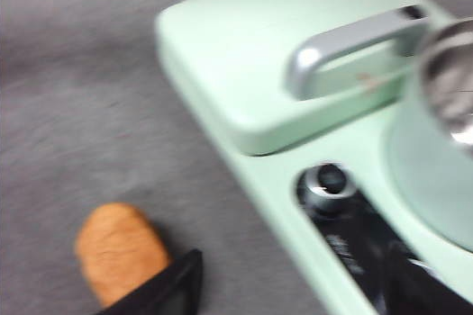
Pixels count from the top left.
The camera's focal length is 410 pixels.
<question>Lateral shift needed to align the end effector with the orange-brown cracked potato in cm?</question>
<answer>Left by 11.2 cm</answer>
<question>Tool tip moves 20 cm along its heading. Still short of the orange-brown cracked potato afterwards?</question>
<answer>No</answer>
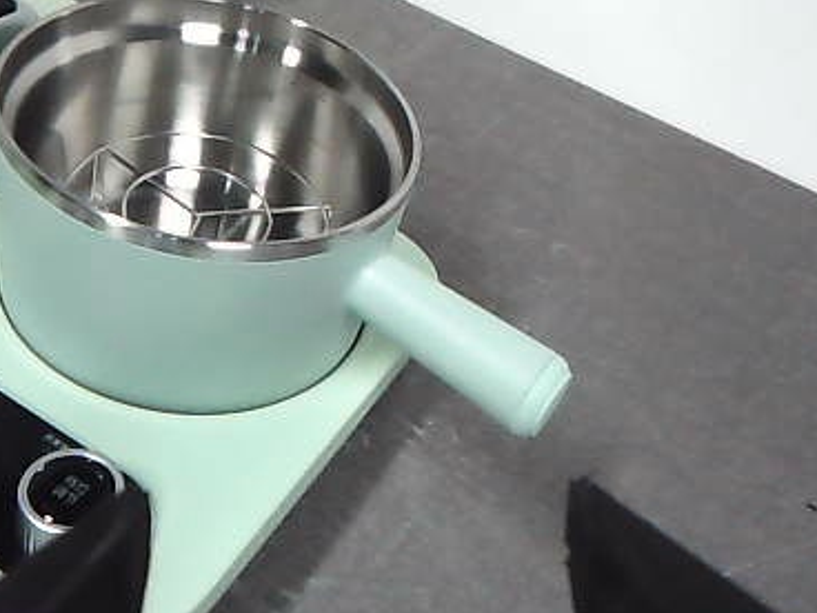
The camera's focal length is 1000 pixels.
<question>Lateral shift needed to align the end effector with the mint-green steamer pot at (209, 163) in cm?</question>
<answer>Left by 6.3 cm</answer>
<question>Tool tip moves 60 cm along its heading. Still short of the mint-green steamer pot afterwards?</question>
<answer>No</answer>
